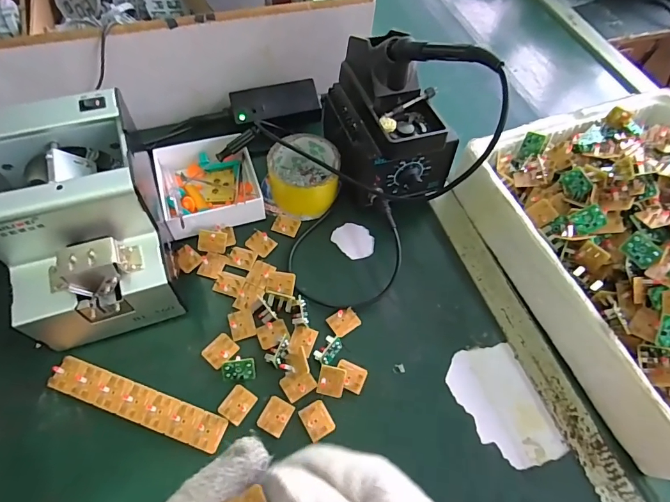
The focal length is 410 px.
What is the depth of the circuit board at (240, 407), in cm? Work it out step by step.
Endpoints: (248, 390), (226, 419)
Real size ≈ 3.3 cm
Size in pixels = √((248 - 226)² + (419 - 390)²) = 36 px
Depth = focal length · real size / size in pixels = 410 · 3.3 / 36 = 37.6 cm
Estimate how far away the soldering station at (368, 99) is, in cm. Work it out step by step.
Endpoints: (393, 30), (393, 194)
Real size ≈ 19.1 cm
Size in pixels = 194 - 30 = 164 px
Depth = focal length · real size / size in pixels = 410 · 19.1 / 164 = 47.8 cm
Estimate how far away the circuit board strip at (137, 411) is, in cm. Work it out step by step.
Endpoints: (52, 368), (222, 438)
Real size ≈ 16.6 cm
Size in pixels = √((222 - 52)² + (438 - 368)²) = 184 px
Depth = focal length · real size / size in pixels = 410 · 16.6 / 184 = 37.0 cm
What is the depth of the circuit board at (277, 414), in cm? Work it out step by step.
Endpoints: (284, 401), (266, 432)
Real size ≈ 3.3 cm
Size in pixels = √((284 - 266)² + (432 - 401)²) = 36 px
Depth = focal length · real size / size in pixels = 410 · 3.3 / 36 = 37.6 cm
